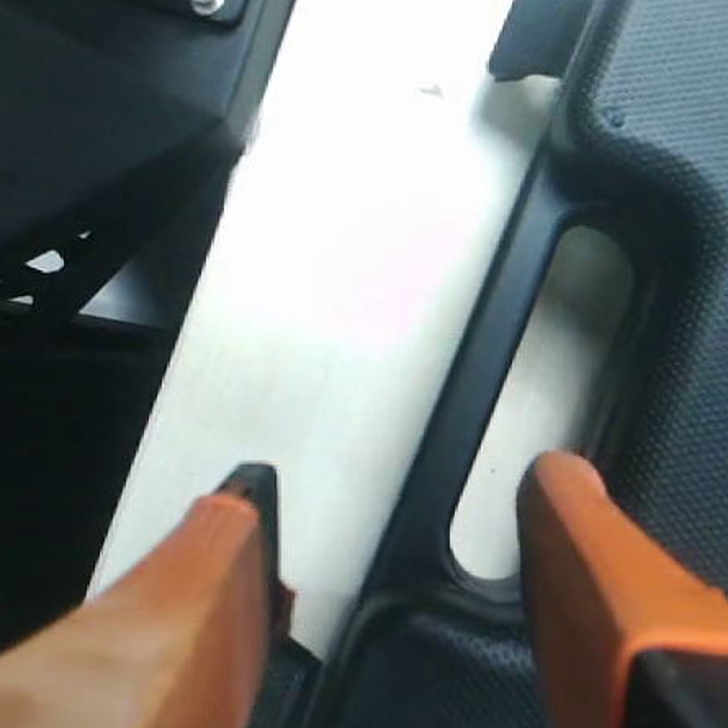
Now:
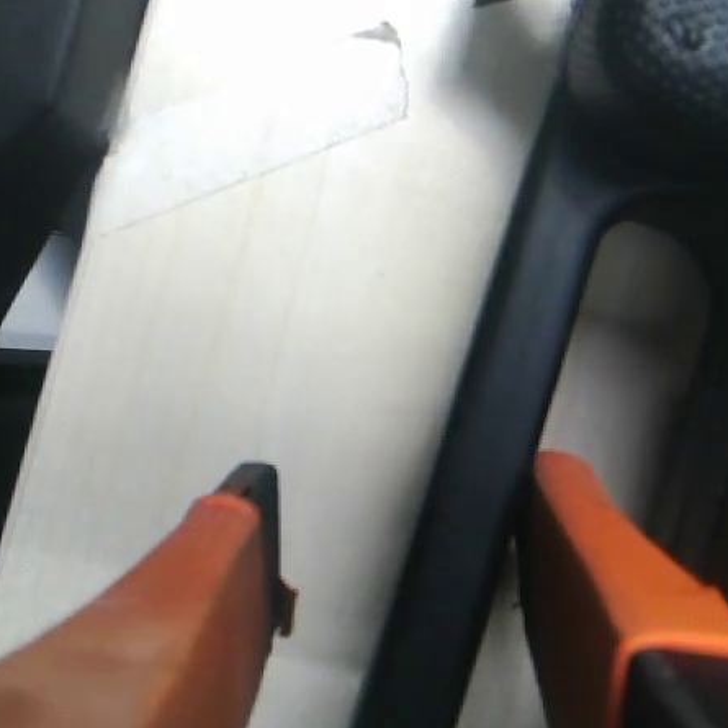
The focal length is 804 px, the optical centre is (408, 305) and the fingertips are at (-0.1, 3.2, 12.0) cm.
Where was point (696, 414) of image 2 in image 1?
[615, 353]
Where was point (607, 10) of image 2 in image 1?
[573, 101]
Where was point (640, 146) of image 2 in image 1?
[588, 179]
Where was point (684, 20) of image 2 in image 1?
[614, 111]
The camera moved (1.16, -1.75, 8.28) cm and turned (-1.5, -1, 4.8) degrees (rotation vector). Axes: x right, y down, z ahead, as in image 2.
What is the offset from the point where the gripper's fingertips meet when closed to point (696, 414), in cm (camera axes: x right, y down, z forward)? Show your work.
Match in image 1: (615, 353)
Lens distortion: small
Without the rotation = (615, 353) rotated by (1.5, 1, -4.8) degrees = (632, 314)
Disparity in y = 314 - 414 = -100 px
Pixels from centre = 314 - 305 = 9 px
Depth = (focal length * move down - pixels from centre * move ahead) / disparity = (804 * (-1.75) - 9 * 8.28) / (-100) = (-1407 - 74.52) / (-100) = -1481.52 / (-100) = 14.8 cm
Right of the camera = (x - centre x) * depth / focal length = (696 - 408) * 14.8 / 804 = 5.3 cm
Down from the camera = (y - centre y) * depth / focal length = (414 - 305) * 14.8 / 804 = 2.0 cm
Offset = (right, down, depth) - fingertips = (5.3, 2.0, 14.8) - (-0.1, 3.2, 12.0) = (5.4, -1.2, 2.8) cm
If I closed now, would that point be between the fingertips? no
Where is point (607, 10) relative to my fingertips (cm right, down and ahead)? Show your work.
Match in image 1: (573, 101)
Lens distortion: small
Without the rotation = (573, 101) rotated by (1.5, 1, -4.8) degrees = (570, 64)
Disparity in y = 64 - 10 = 54 px
Pixels from centre = 64 - 305 = -241 px
Depth = (focal length * move down - pixels from centre * move ahead) / disparity = (804 * (-1.75) - (-241) * 8.28) / 54 = (-1407 - (-1995.48)) / 54 = 588.48 / 54 = 10.9 cm
Right of the camera = (x - centre x) * depth / focal length = (607 - 408) * 10.9 / 804 = 2.7 cm
Down from the camera = (y - centre y) * depth / focal length = (10 - 305) * 10.9 / 804 = -4.0 cm
Offset = (right, down, depth) - fingertips = (2.7, -4.0, 10.9) - (-0.1, 3.2, 12.0) = (2.8, -7.2, -1.1) cm
If I closed now, would that point be between the fingertips? no
